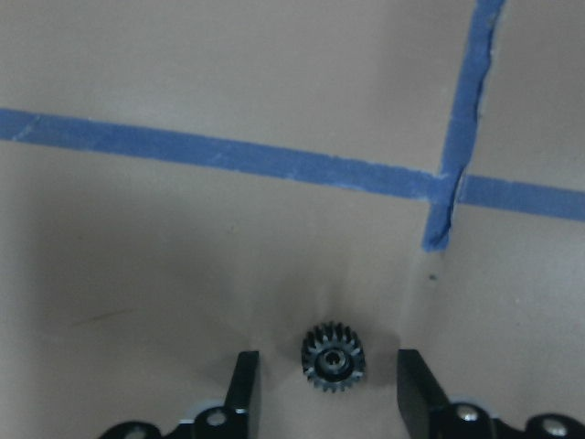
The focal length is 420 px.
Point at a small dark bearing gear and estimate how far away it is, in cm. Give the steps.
Location: (334, 360)
Opposite edges: (328, 323), (337, 389)
Size in pixels = sqrt((337 - 328)^2 + (389 - 323)^2) = 67 px
Physical size ≈ 2.3 cm
Distance from the camera = focal length * physical size / size in pixels = 420 * 2.3 / 67 = 14.4 cm
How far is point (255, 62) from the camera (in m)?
0.134
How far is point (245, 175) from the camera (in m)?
0.141
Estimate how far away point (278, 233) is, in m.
0.145
